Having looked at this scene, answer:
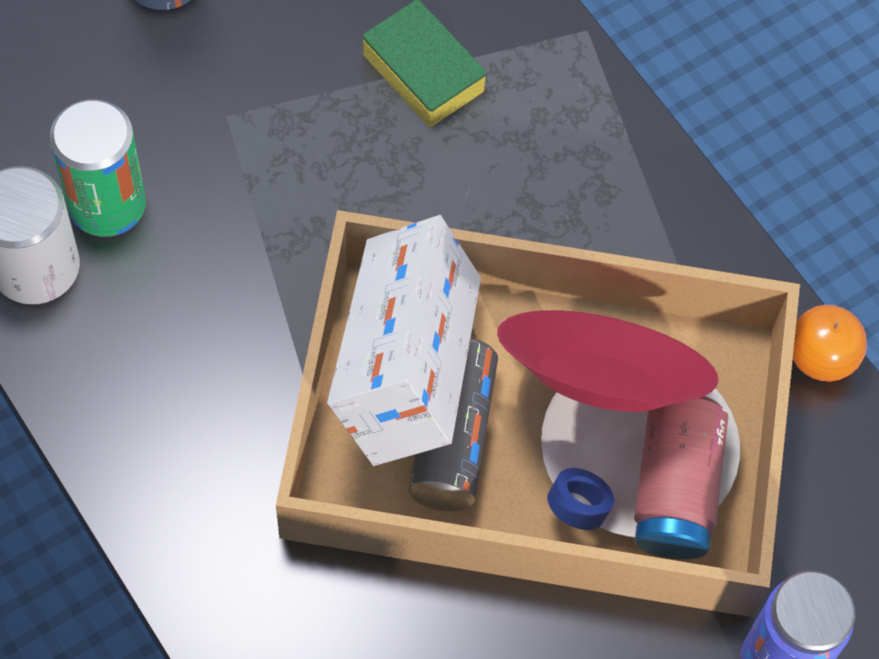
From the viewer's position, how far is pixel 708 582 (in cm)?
160.3

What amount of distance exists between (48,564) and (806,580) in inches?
52.65

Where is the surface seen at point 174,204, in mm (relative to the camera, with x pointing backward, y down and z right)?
(-1798, -107, -227)

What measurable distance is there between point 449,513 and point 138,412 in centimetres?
26.7

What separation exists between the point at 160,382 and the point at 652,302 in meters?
0.413

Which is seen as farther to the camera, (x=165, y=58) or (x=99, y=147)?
(x=165, y=58)

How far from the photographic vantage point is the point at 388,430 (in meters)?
1.590

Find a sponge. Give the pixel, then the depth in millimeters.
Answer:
[424, 62], 1828 millimeters

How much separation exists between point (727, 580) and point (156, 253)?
555mm

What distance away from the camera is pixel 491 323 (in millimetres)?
1756

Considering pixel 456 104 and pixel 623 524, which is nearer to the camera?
pixel 623 524

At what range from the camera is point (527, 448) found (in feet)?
5.608

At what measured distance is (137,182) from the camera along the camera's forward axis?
1.743 metres

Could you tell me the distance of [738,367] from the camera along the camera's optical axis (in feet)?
5.730

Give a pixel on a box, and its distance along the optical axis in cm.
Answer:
(406,342), 158.7 cm

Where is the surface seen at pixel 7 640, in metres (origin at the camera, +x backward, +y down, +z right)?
(-2.582, 0.382, -0.530)

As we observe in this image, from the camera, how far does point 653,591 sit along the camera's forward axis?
1642 mm

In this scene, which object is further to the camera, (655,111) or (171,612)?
(655,111)

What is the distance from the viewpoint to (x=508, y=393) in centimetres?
173.0
